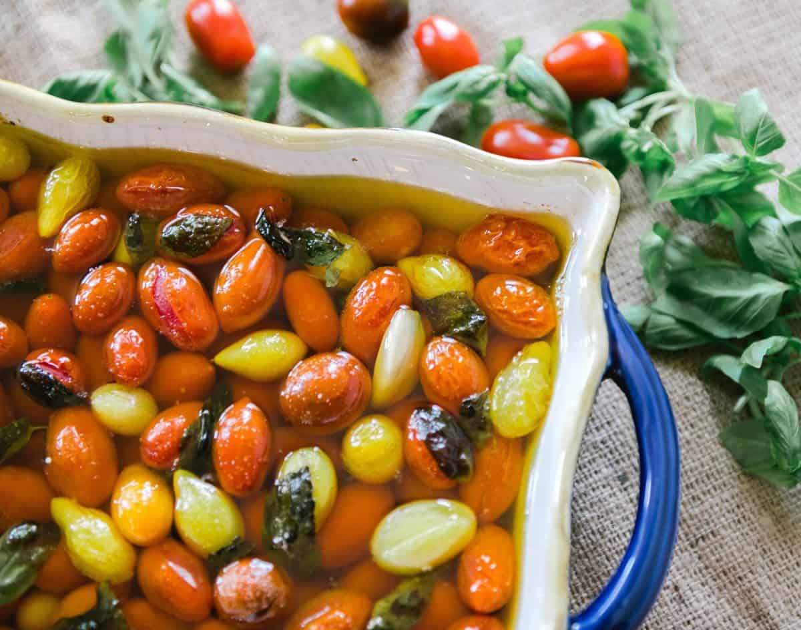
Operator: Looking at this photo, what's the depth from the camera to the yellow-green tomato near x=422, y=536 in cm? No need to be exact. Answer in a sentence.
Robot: Its depth is about 37 cm.
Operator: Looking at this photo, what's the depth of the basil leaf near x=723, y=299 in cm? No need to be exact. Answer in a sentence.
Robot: Its depth is about 43 cm.
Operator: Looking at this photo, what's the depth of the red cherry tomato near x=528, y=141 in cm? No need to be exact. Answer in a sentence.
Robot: Its depth is about 45 cm.
